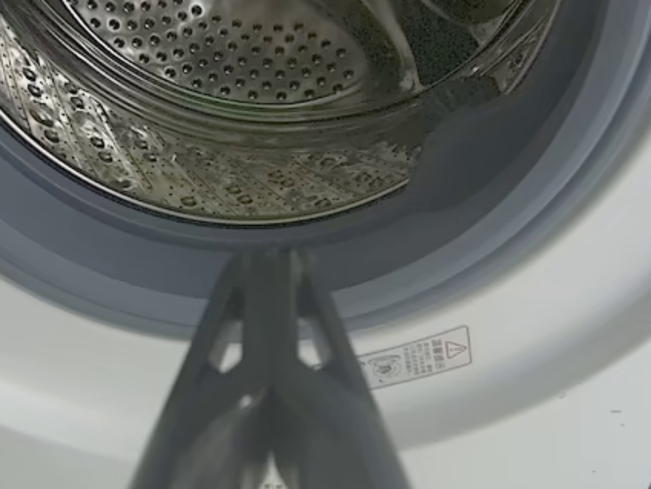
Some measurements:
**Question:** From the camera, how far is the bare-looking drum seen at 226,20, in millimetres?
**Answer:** 690 mm

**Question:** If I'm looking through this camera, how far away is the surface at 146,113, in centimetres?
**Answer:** 70.8 cm

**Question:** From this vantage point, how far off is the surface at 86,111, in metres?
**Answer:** 0.663 m

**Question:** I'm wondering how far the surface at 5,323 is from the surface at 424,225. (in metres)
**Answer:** 0.215 m

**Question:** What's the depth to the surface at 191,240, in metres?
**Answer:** 0.399 m

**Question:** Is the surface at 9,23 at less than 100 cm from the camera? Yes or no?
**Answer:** Yes

